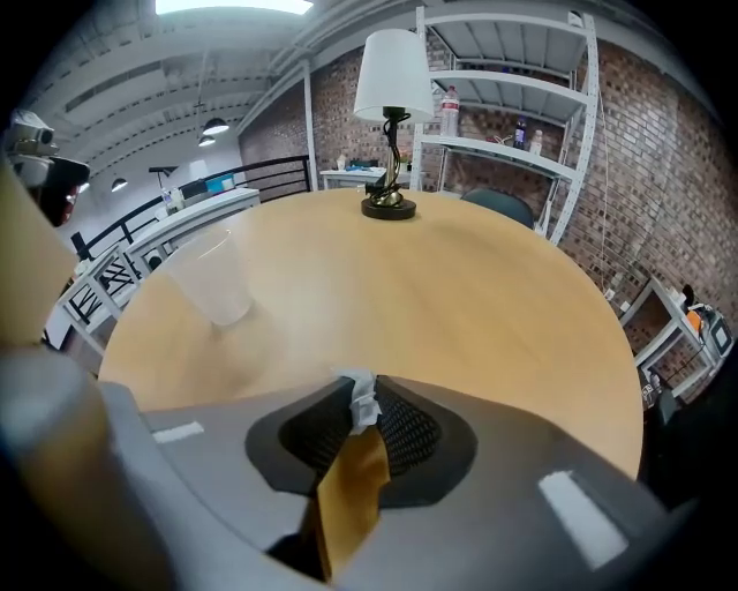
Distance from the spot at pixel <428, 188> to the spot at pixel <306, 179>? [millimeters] approximately 2285 millimeters
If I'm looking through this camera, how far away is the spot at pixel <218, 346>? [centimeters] approximately 13.2 centimeters
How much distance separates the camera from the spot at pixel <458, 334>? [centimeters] approximately 14.5 centimeters
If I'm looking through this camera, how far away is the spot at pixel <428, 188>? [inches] approximately 67.5 inches
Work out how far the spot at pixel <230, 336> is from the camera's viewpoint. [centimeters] approximately 14.1 centimeters
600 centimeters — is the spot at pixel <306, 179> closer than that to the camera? yep
